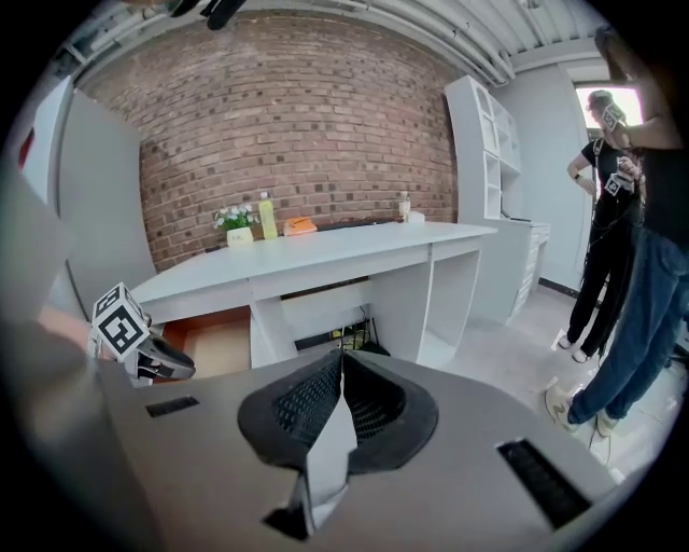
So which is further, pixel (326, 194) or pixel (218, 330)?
Pixel (326, 194)

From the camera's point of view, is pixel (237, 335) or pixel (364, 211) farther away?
Pixel (364, 211)

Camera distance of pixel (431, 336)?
893 millimetres

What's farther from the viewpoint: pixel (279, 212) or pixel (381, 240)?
Pixel (279, 212)

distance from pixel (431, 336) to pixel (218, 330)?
1065 millimetres

